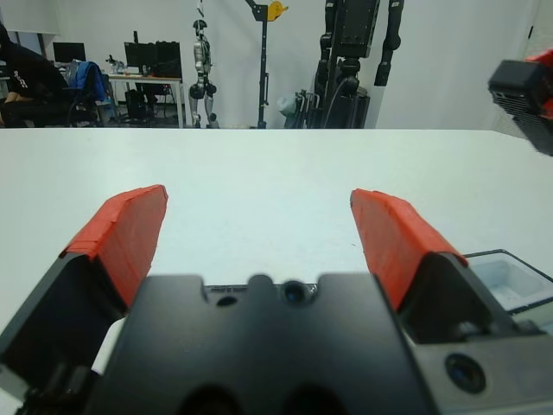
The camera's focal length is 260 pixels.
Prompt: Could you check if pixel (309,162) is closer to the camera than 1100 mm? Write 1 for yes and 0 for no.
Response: 1

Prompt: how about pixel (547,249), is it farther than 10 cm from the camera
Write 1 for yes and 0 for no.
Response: 1

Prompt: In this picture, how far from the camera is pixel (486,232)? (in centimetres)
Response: Its depth is about 25.4 cm.

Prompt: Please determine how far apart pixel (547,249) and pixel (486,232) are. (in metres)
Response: Roughly 0.049 m.

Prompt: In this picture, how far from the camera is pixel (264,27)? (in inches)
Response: Estimated at 138.5 in.

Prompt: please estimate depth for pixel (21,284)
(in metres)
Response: The depth is 0.169 m.

